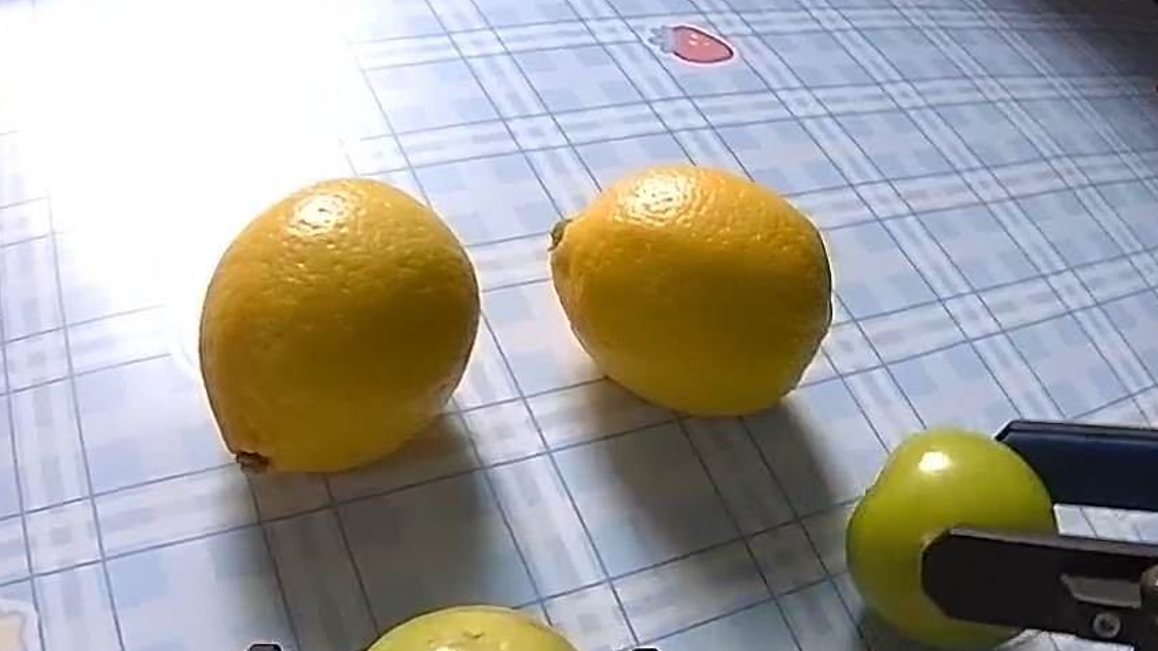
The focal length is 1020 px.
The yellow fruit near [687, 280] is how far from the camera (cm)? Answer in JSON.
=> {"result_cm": 20.1}
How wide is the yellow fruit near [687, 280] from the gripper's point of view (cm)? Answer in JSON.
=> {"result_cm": 6.2}
